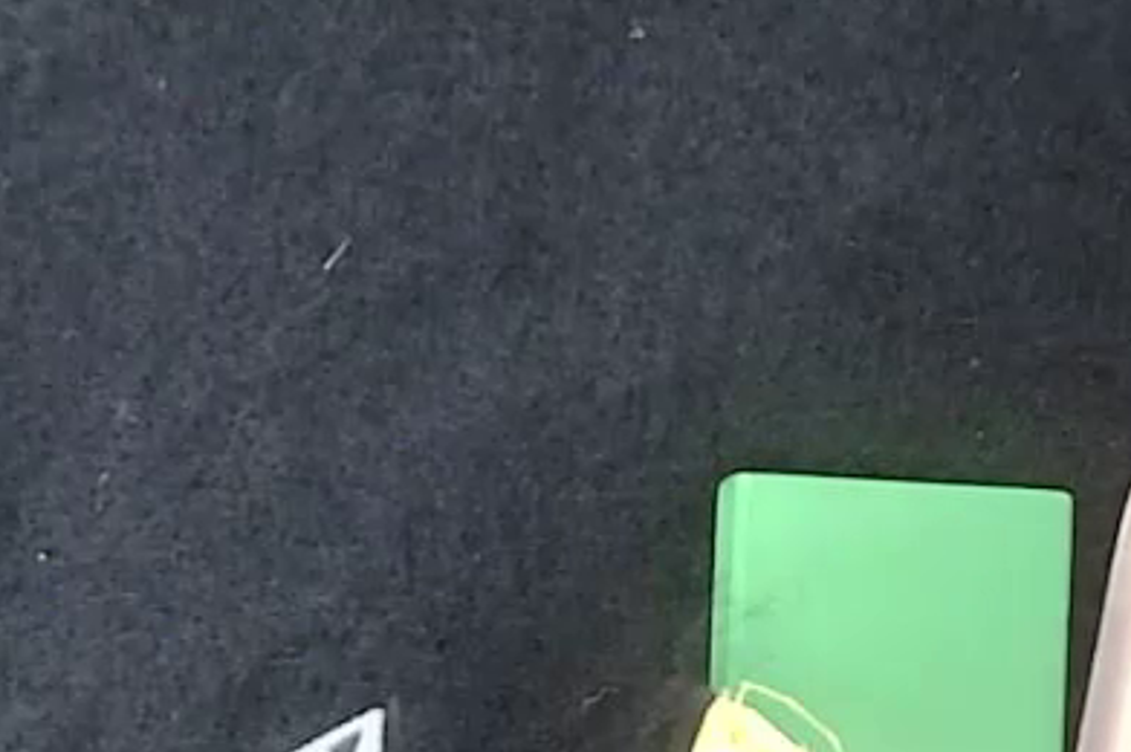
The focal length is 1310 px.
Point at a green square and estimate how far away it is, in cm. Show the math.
Location: (895, 640)
Endpoints: (711, 645), (1069, 660)
Size in pixels = √((1069 − 711)² + (660 − 645)²) = 358 px
Real size ≈ 3.5 cm
Distance from the camera = focal length × real size / size in pixels = 1310 × 3.5 / 358 = 12.8 cm
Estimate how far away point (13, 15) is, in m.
0.139
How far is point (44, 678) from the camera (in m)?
0.136
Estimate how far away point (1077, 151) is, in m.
0.141
